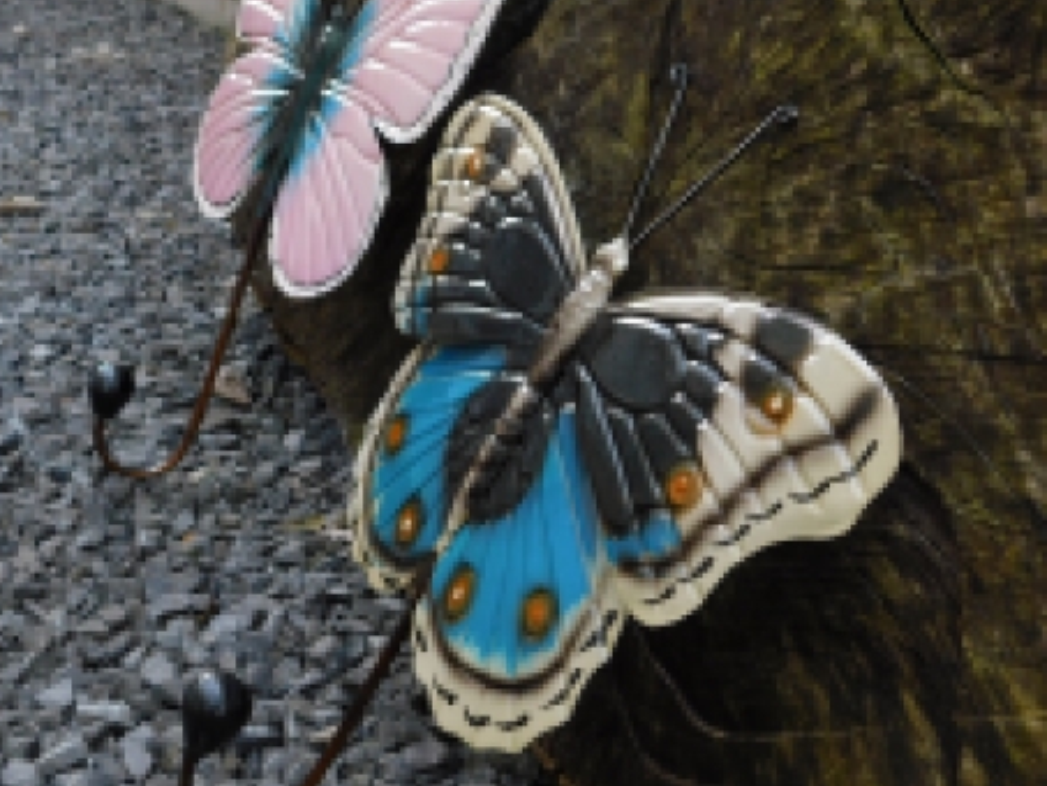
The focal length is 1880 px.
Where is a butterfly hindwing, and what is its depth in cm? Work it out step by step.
Location: (521, 609)
Edges: (474, 743), (572, 412)
Size in the image = sqrt((572 - 474)^2 + (743 - 412)^2) = 345 px
Physical size: about 6.5 cm
Distance = focal length * physical size / size in the image = 1880 * 6.5 / 345 = 35.4 cm
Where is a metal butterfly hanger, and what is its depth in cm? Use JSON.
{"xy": [572, 445], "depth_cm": 35.8}
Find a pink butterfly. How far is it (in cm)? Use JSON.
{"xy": [338, 86], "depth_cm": 46.2}
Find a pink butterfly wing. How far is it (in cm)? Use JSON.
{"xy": [269, 56], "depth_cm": 49.2}
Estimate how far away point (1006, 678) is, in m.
0.33
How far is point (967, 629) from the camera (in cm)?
33.6
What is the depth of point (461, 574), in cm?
36.3
